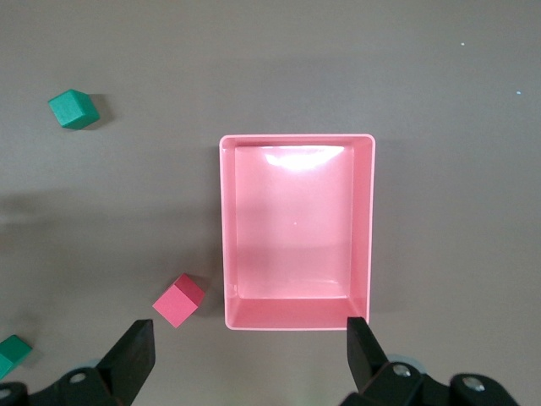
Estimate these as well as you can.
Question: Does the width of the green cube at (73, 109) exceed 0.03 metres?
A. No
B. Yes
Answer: B

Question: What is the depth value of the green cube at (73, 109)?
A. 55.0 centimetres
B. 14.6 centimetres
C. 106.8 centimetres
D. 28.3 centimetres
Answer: A

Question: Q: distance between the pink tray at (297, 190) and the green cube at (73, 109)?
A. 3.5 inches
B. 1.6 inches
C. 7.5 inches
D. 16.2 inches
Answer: D

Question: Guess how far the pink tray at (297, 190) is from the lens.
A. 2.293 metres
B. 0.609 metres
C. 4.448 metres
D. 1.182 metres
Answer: B

